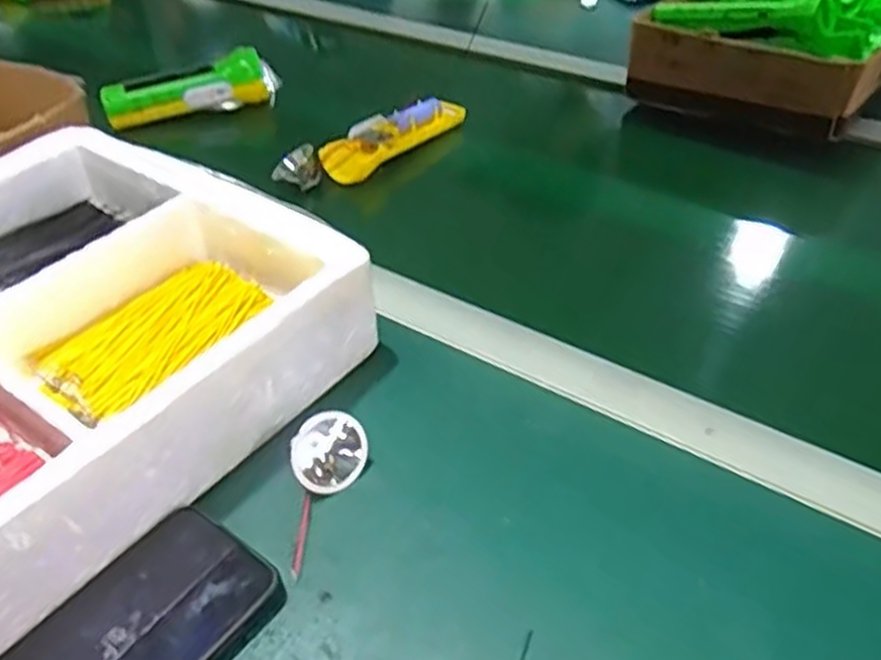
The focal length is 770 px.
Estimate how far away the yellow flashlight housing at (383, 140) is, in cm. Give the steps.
Edge pixels: (329, 177), (457, 104)
Actual size ≈ 14.0 cm
Size in the image = √((457 − 329)² + (177 − 104)²) = 147 px
Distance from the camera = focal length × actual size / size in the image = 770 × 14.0 / 147 = 73.3 cm
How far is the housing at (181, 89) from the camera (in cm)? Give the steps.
Edge pixels: (101, 106), (273, 71)
Actual size ≈ 18.7 cm
Size in the image = √((273 − 101)² + (106 − 71)²) = 176 px
Distance from the camera = focal length × actual size / size in the image = 770 × 18.7 / 176 = 81.8 cm
